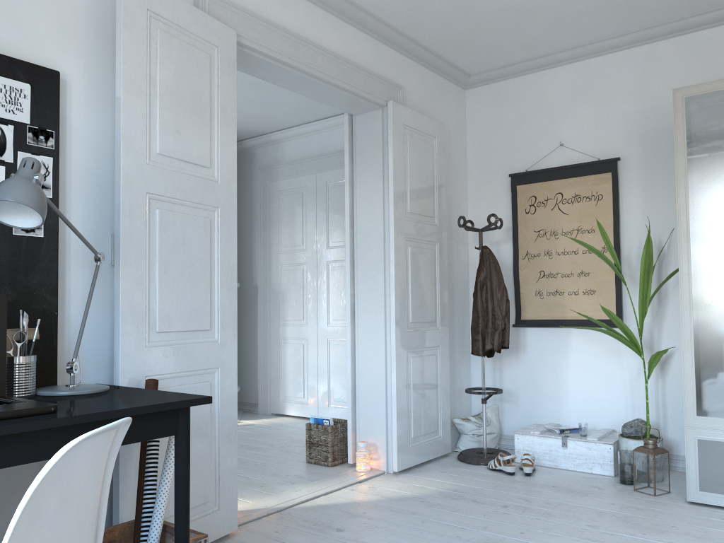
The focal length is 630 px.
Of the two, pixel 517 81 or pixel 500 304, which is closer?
pixel 500 304

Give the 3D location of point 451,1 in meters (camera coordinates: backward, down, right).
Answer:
(-3.66, -1.65, 0.52)

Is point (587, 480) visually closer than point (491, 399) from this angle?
Yes

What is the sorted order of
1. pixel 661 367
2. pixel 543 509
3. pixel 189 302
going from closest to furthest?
pixel 189 302, pixel 543 509, pixel 661 367

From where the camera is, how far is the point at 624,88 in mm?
4205

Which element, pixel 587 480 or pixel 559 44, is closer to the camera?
pixel 587 480

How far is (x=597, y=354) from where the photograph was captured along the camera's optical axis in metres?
4.27

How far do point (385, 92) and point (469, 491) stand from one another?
2.48 meters

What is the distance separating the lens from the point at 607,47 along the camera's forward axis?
13.8 feet

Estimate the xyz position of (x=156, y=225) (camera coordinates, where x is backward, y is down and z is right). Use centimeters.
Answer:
(-251, -23, -82)

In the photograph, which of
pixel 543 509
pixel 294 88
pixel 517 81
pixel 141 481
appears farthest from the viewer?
pixel 517 81

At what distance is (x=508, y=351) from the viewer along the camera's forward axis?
4.66 meters

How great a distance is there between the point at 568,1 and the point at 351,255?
2.01 metres

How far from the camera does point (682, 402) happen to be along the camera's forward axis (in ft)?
12.9

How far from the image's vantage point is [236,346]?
9.52ft

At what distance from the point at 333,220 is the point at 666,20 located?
3.05m

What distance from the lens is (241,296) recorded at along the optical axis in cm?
662

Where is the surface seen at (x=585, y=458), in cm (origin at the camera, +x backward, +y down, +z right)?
(-388, 109, 138)

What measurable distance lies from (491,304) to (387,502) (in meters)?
1.53

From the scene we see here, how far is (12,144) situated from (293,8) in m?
1.81

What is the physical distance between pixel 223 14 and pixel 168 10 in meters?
0.42

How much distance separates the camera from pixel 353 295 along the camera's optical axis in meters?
4.16

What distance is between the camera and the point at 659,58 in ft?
13.4
